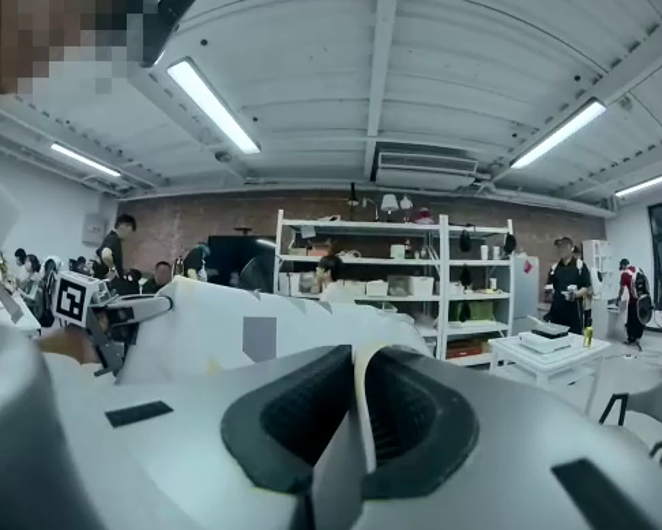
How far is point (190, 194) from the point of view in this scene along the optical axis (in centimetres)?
332.1

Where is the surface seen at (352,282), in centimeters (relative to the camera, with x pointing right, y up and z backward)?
(23.7, -20.4, -233.4)

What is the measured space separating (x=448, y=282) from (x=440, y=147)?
5.402 feet

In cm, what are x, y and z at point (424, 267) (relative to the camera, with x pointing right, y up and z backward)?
(132.9, -5.4, -276.7)

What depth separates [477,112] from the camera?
1.399 metres

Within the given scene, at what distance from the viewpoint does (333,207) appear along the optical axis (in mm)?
3007

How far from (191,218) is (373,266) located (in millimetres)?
3231

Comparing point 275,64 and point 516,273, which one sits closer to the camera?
point 275,64

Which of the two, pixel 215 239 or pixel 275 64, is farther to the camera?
pixel 215 239

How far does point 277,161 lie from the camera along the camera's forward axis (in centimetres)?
283.9

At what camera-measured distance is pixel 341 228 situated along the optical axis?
251.0 cm

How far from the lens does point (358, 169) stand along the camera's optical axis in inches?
114.53

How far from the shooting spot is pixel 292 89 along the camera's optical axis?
57.68 inches

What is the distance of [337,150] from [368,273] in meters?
1.733

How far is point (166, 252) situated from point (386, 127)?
4130mm

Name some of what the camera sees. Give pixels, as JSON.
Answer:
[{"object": "cloth", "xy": [213, 322]}, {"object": "white table", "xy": [555, 359]}, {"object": "shelf rack", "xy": [387, 278]}]

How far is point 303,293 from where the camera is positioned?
7.839 ft

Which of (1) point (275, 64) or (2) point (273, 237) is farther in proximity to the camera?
(2) point (273, 237)
